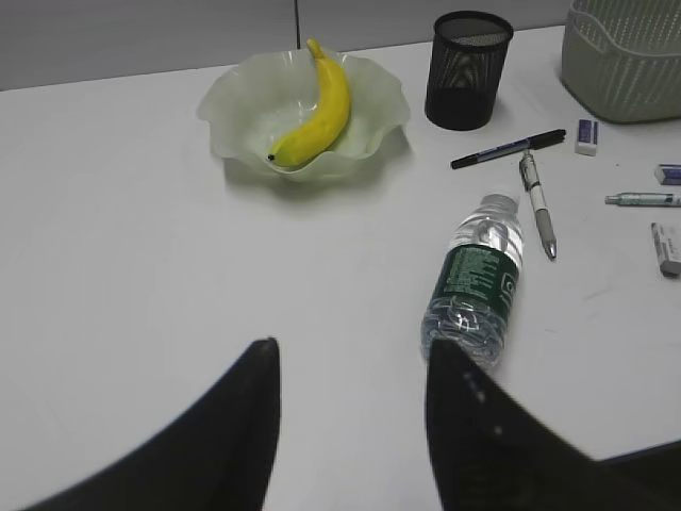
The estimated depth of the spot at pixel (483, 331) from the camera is 34 cm.
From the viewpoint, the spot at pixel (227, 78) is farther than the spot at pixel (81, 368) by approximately 18 cm.
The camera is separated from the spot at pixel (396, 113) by 54 cm.
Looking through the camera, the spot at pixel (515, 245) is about 40 cm away.
